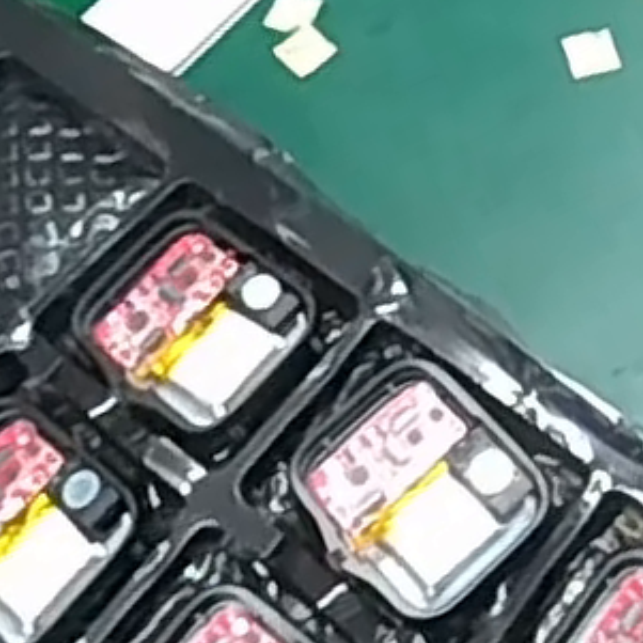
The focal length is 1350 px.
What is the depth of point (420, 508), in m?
0.253
